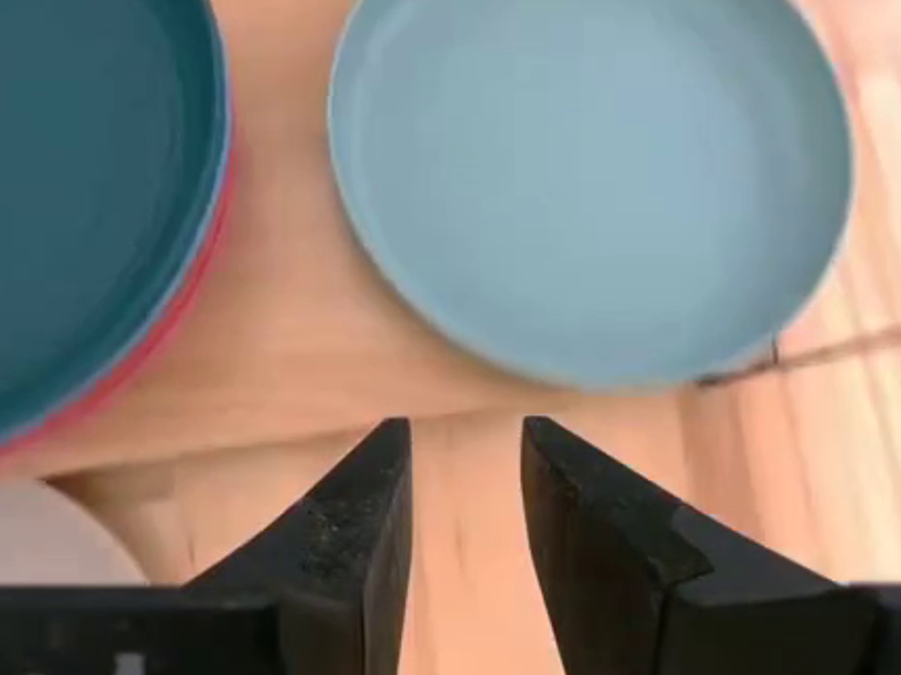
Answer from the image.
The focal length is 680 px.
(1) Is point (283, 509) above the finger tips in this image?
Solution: No.
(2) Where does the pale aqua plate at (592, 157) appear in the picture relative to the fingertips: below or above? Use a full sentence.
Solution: In the picture, the pale aqua plate at (592, 157) is above the fingertips.
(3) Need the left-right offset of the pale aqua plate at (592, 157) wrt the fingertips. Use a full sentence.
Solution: I need to move sideways to line up with the pale aqua plate at (592, 157), and the move is 2.3in to the right.
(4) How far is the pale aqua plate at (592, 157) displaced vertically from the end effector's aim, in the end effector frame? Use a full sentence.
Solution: The TCP, moving up or down in the tool frame to center on the pale aqua plate at (592, 157), needs to go 1.0in up.
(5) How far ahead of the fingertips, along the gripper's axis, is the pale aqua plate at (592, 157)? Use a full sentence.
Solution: Projected onto the approach axis, the distance from the fingertips to the pale aqua plate at (592, 157) comes to 6.4in.
